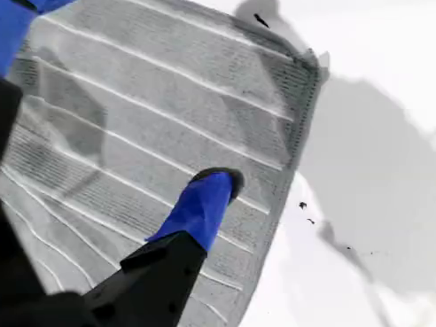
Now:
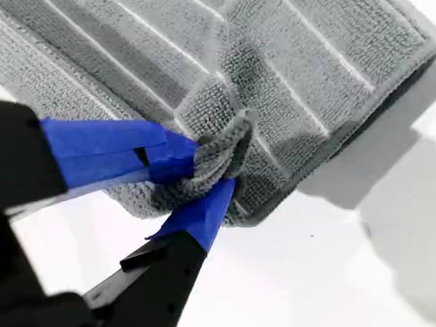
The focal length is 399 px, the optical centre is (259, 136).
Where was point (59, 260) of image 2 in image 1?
out of view
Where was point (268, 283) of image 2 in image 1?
out of view
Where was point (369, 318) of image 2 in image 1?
out of view
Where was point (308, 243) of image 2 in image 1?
out of view
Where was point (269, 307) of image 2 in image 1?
out of view
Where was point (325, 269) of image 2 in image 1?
out of view
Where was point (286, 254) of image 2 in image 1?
out of view
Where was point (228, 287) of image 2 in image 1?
out of view
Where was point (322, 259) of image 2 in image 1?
out of view
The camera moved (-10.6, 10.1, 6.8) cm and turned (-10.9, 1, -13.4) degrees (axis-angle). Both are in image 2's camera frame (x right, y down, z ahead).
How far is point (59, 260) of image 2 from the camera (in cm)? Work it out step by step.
Same point in image 1: out of view, so can't triangulate
Depth by eye ≈ 32.8 cm
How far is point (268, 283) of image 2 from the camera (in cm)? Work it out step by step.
Same point in image 1: out of view, so can't triangulate
Depth by eye ≈ 21.5 cm
